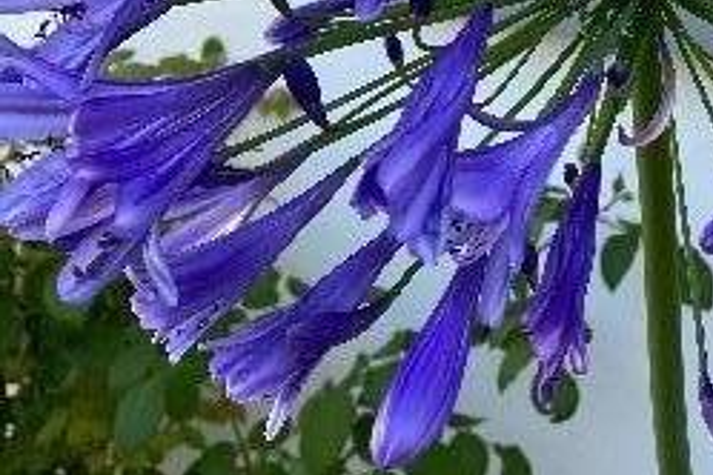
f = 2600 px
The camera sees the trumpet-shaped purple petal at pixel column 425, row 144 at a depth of 39.1 cm.
